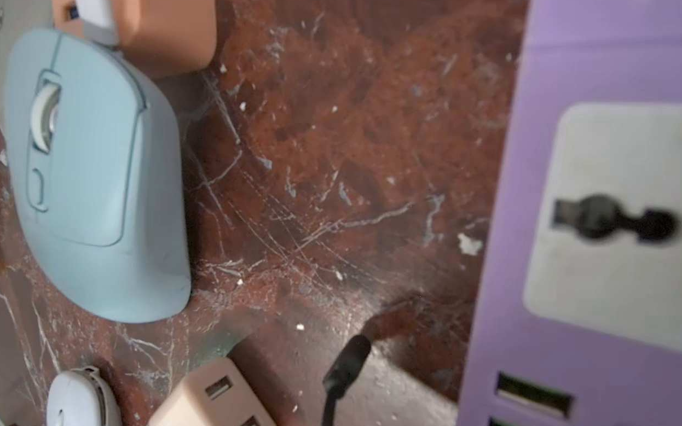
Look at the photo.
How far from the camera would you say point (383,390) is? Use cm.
11.8 cm.
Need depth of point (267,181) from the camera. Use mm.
132 mm.
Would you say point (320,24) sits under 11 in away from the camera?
Yes.
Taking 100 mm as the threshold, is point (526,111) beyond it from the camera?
No.
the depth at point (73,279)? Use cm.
12.1 cm.
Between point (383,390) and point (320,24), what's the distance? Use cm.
10.9 cm.
